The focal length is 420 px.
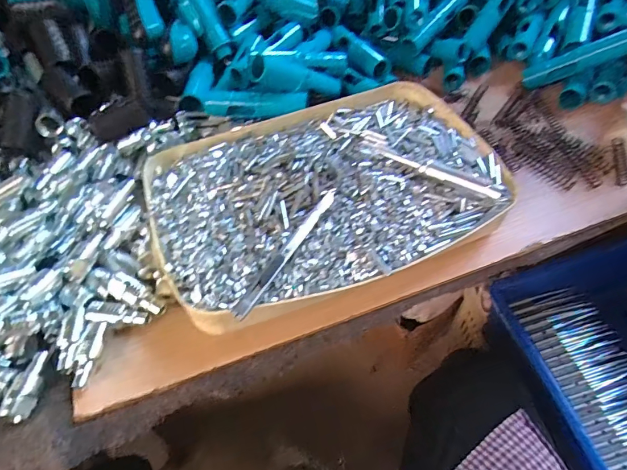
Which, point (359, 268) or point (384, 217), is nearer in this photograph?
point (359, 268)

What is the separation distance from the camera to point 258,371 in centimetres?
35.4

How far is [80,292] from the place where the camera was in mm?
382

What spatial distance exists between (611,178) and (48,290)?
584mm

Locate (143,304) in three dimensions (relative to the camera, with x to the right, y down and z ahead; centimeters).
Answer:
(-14.6, 6.0, 35.9)

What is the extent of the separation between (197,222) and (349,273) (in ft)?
0.472

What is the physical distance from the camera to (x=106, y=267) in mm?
396

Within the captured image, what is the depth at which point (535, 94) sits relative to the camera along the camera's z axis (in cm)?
56.9

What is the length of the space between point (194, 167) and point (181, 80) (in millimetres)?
171

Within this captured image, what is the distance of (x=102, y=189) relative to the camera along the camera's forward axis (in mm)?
440

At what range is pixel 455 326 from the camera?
2.821ft

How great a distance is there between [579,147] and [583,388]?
305 mm

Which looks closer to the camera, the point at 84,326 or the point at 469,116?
the point at 84,326

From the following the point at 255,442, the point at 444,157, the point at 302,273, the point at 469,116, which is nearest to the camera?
the point at 302,273

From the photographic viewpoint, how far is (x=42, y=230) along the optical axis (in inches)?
15.92

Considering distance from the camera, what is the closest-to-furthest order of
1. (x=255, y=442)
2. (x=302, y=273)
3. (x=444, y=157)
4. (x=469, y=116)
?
1. (x=302, y=273)
2. (x=444, y=157)
3. (x=469, y=116)
4. (x=255, y=442)

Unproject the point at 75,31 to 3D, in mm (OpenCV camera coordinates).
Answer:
(-304, -260, 533)

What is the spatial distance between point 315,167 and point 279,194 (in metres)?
0.052

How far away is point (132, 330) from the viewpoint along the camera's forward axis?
0.368m

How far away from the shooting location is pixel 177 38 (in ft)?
1.721

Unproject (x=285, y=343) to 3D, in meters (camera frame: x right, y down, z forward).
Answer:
(-0.024, 0.094, 0.359)

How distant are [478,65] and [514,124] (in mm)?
130

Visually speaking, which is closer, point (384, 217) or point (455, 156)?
point (384, 217)
